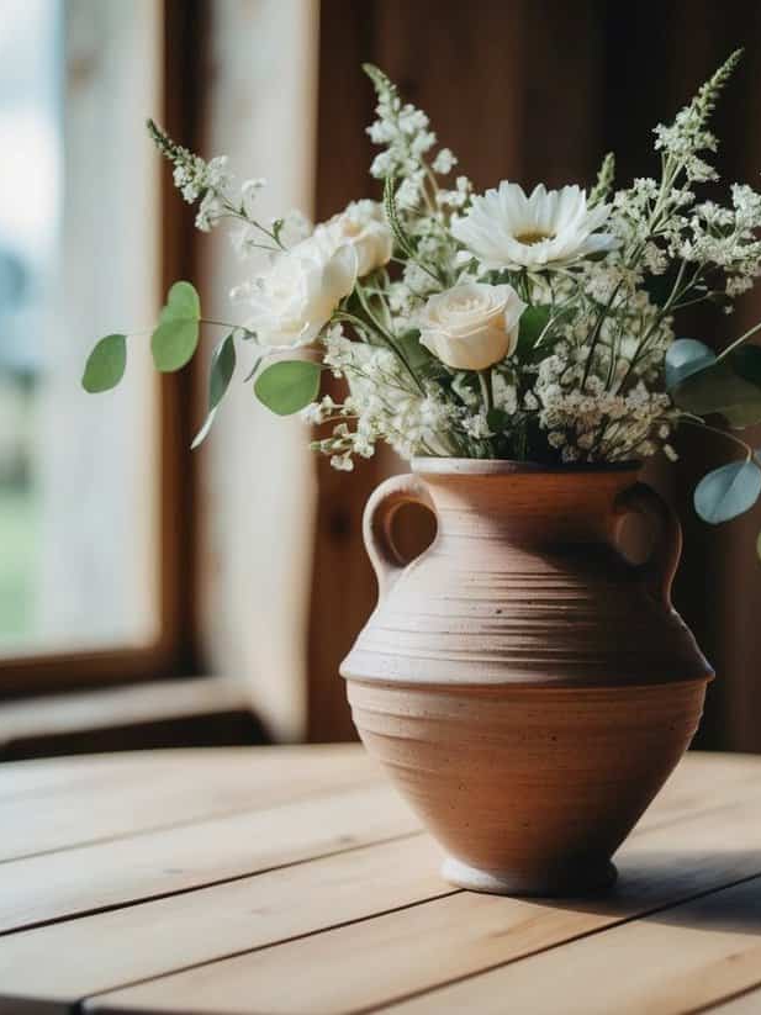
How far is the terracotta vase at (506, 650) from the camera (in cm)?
97.6
